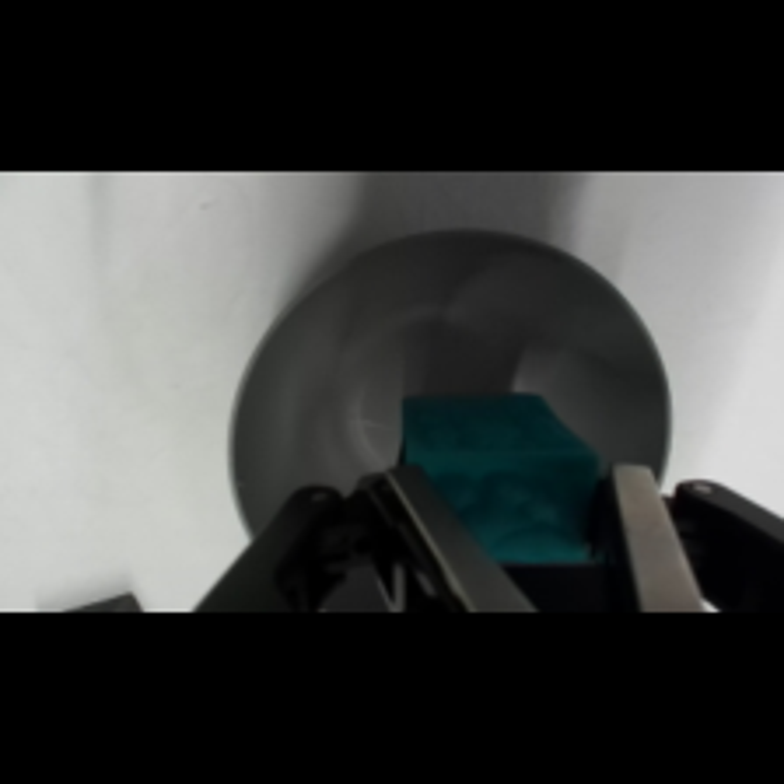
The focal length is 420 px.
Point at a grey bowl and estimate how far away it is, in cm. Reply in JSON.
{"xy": [323, 393], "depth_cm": 21.0}
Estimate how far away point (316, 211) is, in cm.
19.6
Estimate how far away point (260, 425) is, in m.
0.180
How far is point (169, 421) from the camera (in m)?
0.216
